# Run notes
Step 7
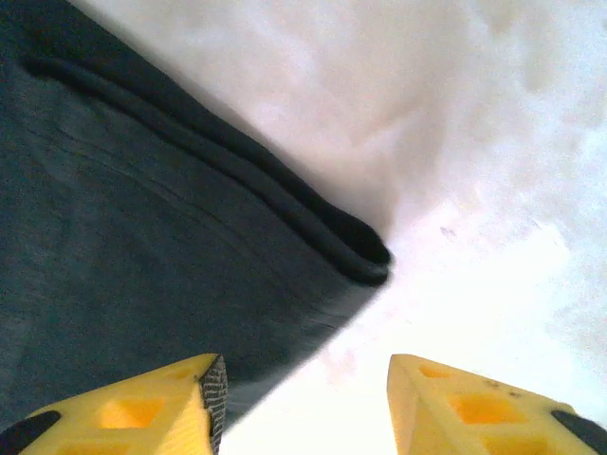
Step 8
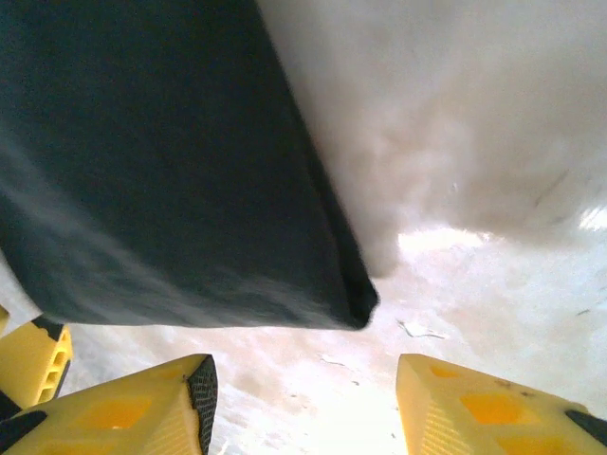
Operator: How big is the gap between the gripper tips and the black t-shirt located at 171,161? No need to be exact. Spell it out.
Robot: seventy-one millimetres
